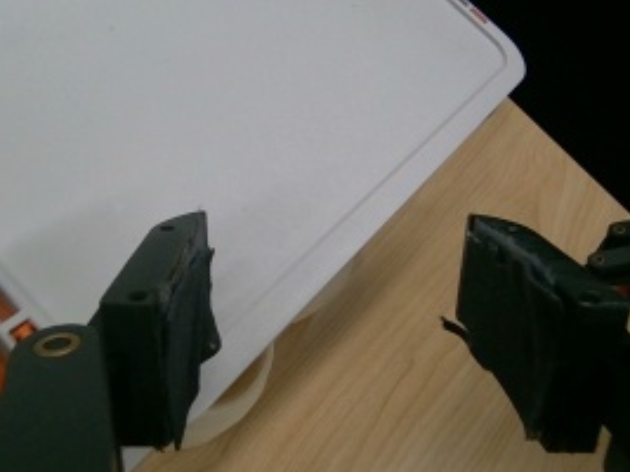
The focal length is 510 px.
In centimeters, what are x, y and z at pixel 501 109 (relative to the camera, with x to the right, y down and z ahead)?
(19.4, -13.2, 54.8)

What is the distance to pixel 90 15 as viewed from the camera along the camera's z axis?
6.12 inches

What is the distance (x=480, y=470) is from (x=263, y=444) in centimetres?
14.6

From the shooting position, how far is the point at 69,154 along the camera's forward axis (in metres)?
0.131

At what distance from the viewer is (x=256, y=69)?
175 millimetres

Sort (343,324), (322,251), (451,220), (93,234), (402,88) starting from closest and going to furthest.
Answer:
(93,234), (322,251), (402,88), (343,324), (451,220)

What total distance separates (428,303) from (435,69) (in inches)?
7.97

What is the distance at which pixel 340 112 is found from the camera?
18.2 cm

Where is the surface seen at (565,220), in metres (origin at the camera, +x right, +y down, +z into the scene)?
(0.236, -0.014, 0.497)

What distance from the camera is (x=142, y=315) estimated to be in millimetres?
68

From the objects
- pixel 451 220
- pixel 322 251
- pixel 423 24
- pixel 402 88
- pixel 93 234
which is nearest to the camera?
pixel 93 234

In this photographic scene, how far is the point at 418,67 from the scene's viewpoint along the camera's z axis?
0.213m

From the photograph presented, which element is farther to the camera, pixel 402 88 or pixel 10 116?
pixel 402 88

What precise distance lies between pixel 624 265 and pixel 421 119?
141 mm

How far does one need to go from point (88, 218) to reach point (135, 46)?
6.4 centimetres

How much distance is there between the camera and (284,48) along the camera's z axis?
18.6 cm

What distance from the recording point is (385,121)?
0.618 feet

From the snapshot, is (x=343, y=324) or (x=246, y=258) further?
(x=343, y=324)

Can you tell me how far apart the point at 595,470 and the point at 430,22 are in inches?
12.87

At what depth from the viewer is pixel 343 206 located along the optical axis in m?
0.160

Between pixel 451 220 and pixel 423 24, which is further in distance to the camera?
pixel 451 220

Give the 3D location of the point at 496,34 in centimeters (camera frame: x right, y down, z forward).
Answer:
(8.6, -9.7, 25.1)

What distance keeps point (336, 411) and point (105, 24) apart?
242 mm
